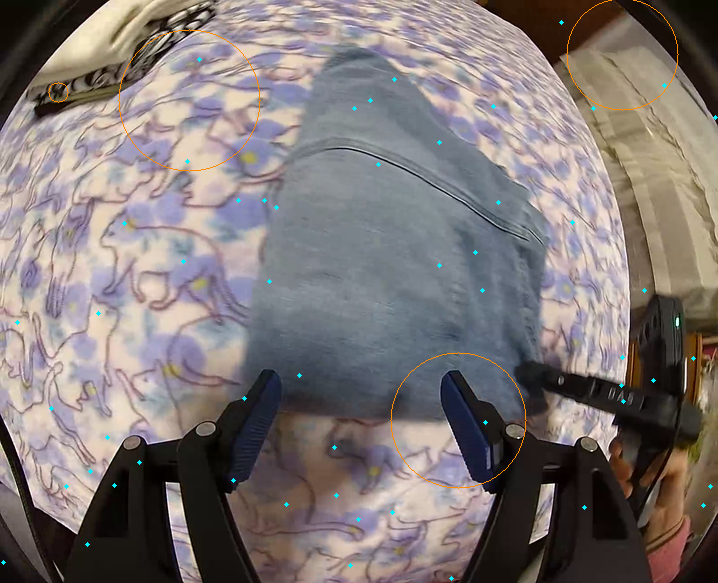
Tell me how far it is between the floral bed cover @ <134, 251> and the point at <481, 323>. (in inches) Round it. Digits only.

11

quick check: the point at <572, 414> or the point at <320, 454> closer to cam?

point at <320, 454>

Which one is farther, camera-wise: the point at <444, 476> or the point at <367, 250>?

point at <444, 476>

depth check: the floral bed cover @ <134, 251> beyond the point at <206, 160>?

Nope.

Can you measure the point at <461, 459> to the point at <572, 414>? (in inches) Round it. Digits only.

9

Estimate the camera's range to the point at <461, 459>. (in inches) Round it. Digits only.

9

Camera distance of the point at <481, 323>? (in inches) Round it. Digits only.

8

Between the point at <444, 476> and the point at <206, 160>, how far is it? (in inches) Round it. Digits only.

14

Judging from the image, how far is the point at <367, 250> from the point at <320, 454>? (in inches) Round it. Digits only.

6

